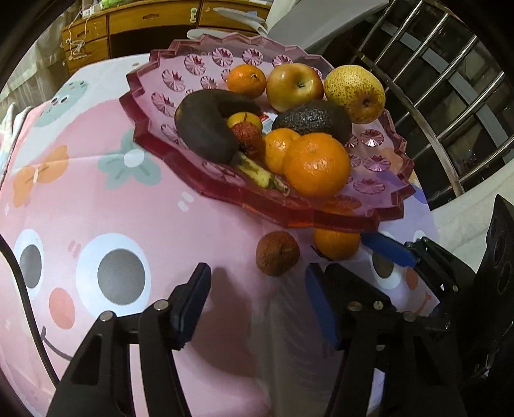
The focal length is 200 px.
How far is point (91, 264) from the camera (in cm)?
10.7
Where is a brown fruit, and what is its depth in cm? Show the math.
Position in the image: (277, 254)
Edge pixels: (257, 267), (294, 239)
Apparent size = sqrt((294 - 257)^2 + (267 - 239)^2) = 46 px
True size ≈ 3.1 cm
Depth = focal length * true size / apparent size = 200 * 3.1 / 46 = 13.5 cm
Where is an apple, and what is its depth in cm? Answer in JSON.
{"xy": [293, 84], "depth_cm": 16.9}
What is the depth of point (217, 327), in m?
0.119
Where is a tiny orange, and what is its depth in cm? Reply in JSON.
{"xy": [336, 245], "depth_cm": 13.7}
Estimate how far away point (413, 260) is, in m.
0.124
